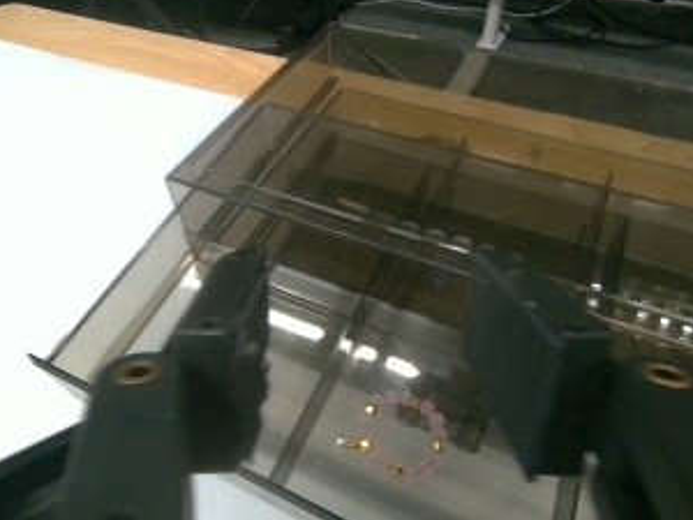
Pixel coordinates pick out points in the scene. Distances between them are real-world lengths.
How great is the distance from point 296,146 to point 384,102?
58 millimetres

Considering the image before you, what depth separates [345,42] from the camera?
25.4 centimetres

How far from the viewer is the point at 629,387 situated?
0.219 ft

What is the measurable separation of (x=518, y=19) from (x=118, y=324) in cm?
188.3

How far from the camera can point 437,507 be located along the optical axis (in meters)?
0.205

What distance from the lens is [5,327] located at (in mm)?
260

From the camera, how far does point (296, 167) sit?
25.0 centimetres

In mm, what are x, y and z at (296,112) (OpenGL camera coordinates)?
(-24, 71, -241)

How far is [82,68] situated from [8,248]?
0.210m

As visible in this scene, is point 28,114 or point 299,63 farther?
point 28,114

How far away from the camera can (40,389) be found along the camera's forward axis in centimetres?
23.8

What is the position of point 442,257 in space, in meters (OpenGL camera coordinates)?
(0.030, 0.001, -0.160)

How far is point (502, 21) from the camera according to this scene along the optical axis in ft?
5.619

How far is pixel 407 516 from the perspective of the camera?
0.203m

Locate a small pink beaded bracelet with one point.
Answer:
[405,435]

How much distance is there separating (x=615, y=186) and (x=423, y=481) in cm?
16.7

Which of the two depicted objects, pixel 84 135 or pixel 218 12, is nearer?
pixel 84 135

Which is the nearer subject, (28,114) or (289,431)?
(289,431)
